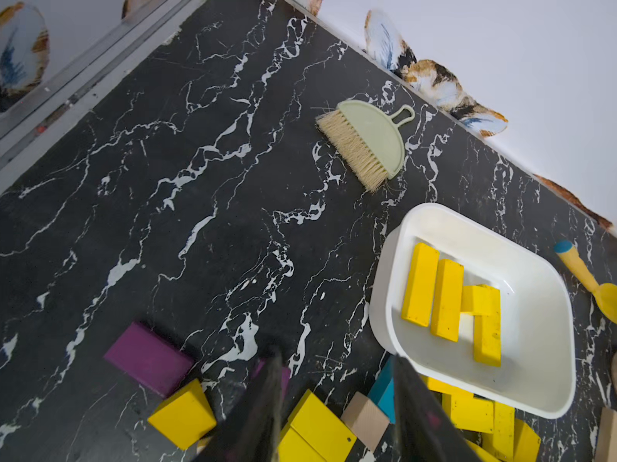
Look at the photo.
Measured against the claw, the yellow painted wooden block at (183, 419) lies left.
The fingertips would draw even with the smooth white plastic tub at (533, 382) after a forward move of 13.0 cm.
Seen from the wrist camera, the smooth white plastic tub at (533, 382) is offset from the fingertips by 22.8 cm right.
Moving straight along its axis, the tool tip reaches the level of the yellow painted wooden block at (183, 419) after 5.2 cm.
